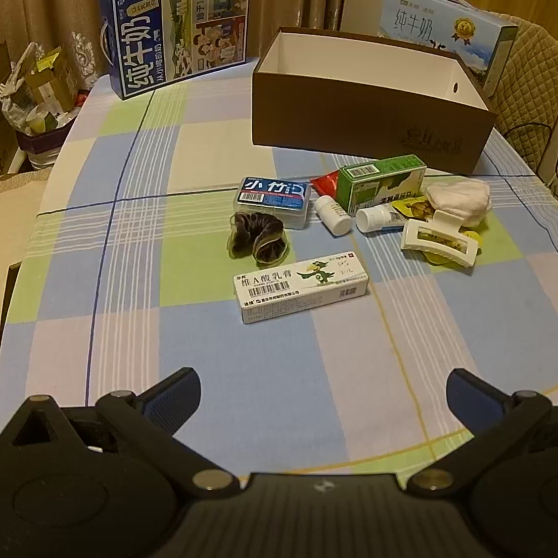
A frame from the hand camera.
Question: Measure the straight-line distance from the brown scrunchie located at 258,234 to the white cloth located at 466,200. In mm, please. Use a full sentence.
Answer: The distance from the brown scrunchie located at 258,234 to the white cloth located at 466,200 is 242 mm.

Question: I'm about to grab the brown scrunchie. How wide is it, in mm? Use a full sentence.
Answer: The width across the brown scrunchie works out to 62 mm.

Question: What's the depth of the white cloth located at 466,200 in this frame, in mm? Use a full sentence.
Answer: The white cloth located at 466,200 sits 415 mm from the camera.

